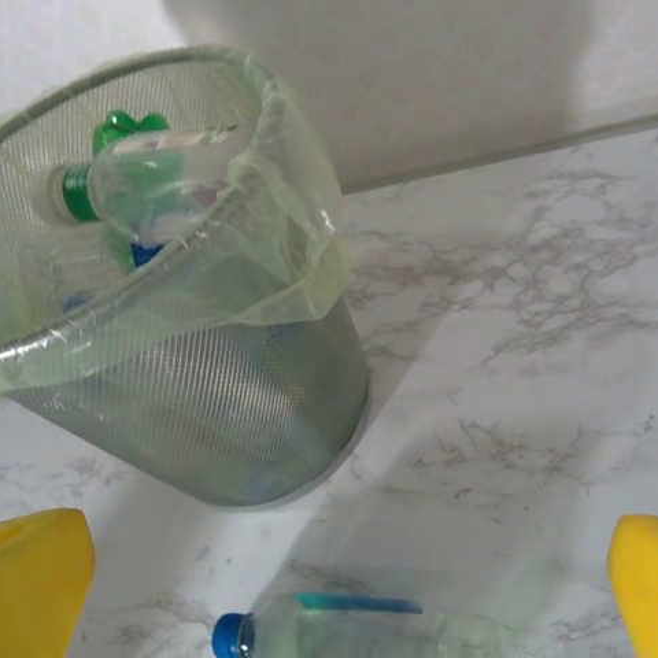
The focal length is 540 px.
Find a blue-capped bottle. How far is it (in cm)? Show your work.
Pixel: (300, 624)
Edges: (215, 625), (496, 625)
Size in pixels = 496 − 215 = 281 px
Actual size ≈ 19.5 cm
Depth = focal length × actual size / size in pixels = 540 × 19.5 / 281 = 37.5 cm
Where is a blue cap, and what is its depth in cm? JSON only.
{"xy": [228, 629], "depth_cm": 37.4}
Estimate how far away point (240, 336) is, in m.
0.301
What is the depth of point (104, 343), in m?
0.240
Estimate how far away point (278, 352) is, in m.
0.336
